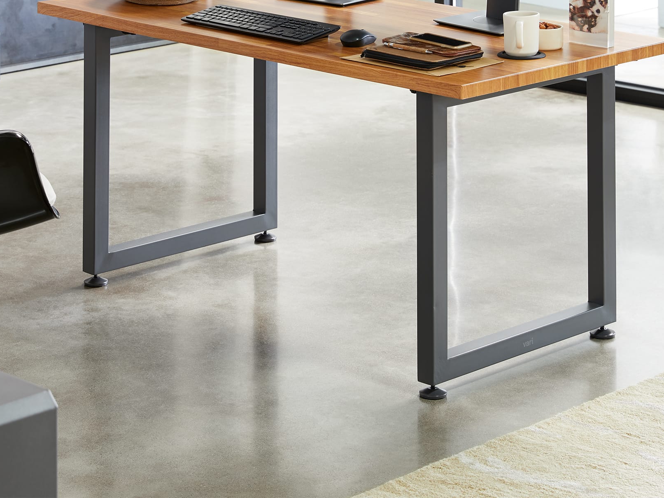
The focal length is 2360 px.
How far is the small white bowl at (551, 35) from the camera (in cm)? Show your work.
Edges: (549, 22), (549, 50)
Physical span across the view ≈ 6.6 cm
Span in pixels = 50 − 22 = 28 px
Depth = focal length × physical span / span in pixels = 2360 × 6.6 / 28 = 556.3 cm
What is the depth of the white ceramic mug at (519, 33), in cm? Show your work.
Edges: (521, 10), (521, 57)
Physical span across the view ≈ 10.6 cm
Span in pixels = 57 − 10 = 47 px
Depth = focal length × physical span / span in pixels = 2360 × 10.6 / 47 = 532.3 cm
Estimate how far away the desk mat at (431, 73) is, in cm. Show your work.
Edges: (341, 58), (503, 62)
Physical span across the view ≈ 35.8 cm
Span in pixels = √((503 − 341)² + (62 − 58)²) = 162 px
Depth = focal length × physical span / span in pixels = 2360 × 35.8 / 162 = 521.5 cm
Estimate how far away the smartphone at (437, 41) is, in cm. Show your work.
Edges: (411, 35), (465, 46)
Physical span across the view ≈ 12.9 cm
Span in pixels = √((465 − 411)² + (46 − 35)²) = 55 px
Depth = focal length × physical span / span in pixels = 2360 × 12.9 / 55 = 553.5 cm
